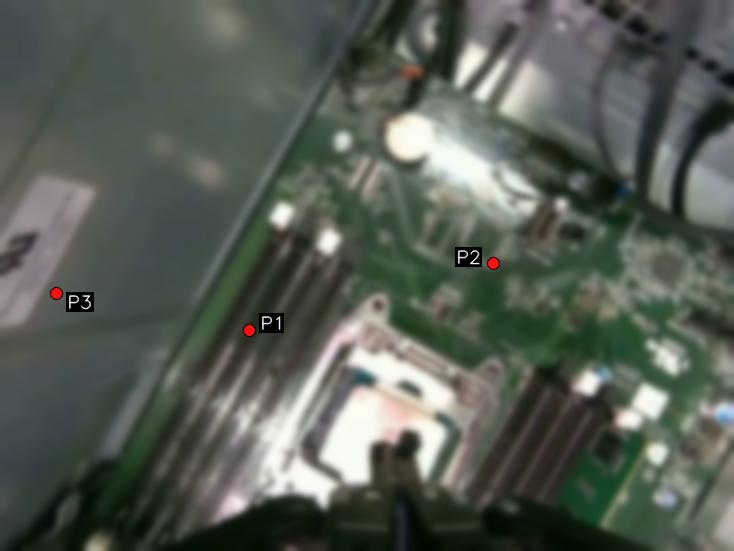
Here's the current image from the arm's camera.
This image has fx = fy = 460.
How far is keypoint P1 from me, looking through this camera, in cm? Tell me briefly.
Maybe 18.9 centimeters.
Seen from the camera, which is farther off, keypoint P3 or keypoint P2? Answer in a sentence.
The more distant is keypoint P2.
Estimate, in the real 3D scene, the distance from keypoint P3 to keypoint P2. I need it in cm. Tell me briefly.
15.6 centimeters or so.
